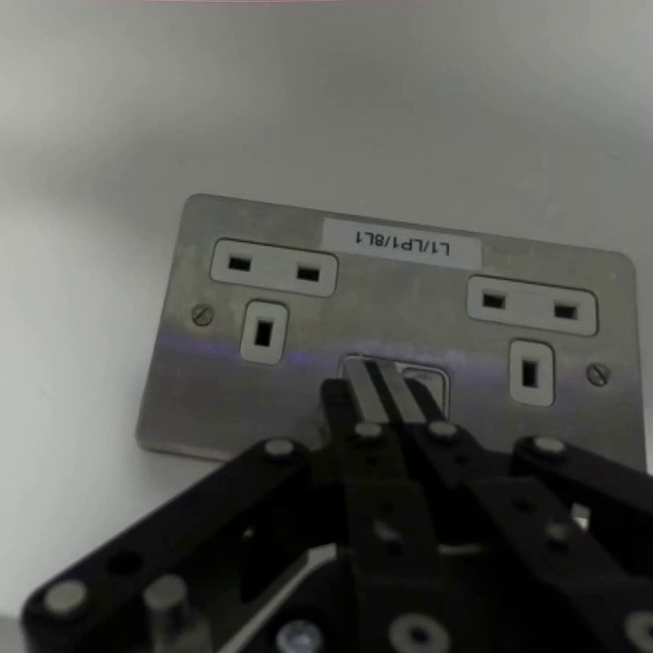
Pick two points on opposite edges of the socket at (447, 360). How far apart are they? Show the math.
Actual size ≈ 14.6 cm
Edge pixels: (159, 320), (642, 388)
Size in the image = √((642 − 159)² + (388 − 320)²) = 488 px
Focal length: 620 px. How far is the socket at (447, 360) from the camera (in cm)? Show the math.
Depth = focal length × actual size / size in the image = 620 × 14.6 / 488 = 18.5 cm
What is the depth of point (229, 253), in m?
0.201
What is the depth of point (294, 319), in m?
0.192
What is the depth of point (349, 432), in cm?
12.8
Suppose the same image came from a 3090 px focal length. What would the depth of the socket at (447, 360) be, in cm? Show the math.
Depth = focal length × actual size / size in the image = 3090 × 14.6 / 488 = 92.4 cm
